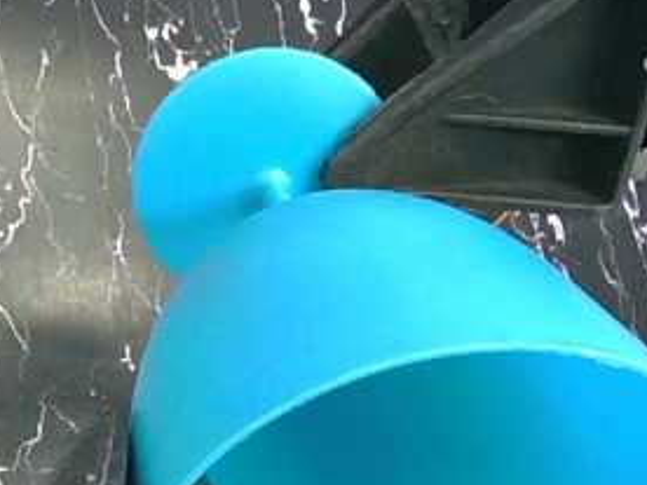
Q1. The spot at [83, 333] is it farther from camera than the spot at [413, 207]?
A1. Yep.

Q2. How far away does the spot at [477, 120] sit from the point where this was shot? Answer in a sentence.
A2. It's roughly 25.3 cm from the lens.

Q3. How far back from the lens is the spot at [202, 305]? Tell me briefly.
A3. 13.2 cm or so.

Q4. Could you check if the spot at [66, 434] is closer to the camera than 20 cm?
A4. Nope.

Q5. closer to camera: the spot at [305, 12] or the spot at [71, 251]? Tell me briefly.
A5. The spot at [71, 251], I think.

